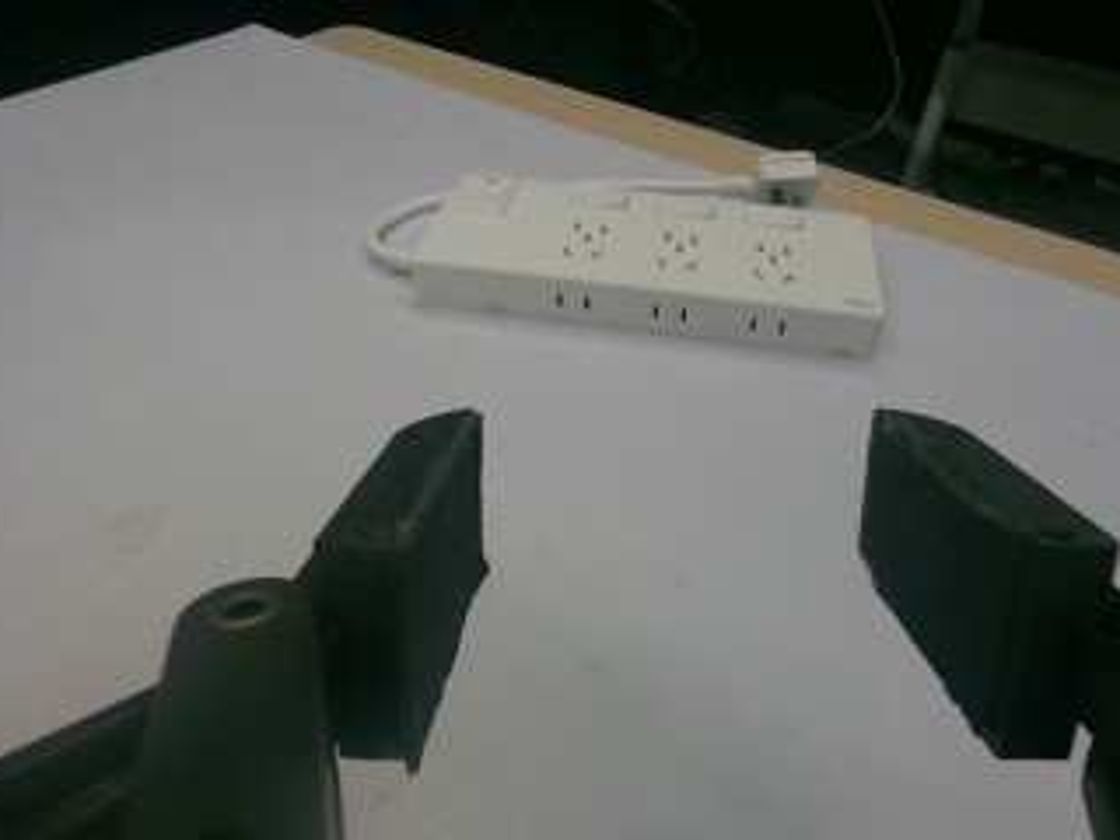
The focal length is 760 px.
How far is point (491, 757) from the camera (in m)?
0.21
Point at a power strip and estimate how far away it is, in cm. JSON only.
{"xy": [722, 271], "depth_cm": 34.5}
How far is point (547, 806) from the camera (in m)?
0.20
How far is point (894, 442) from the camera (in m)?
0.09
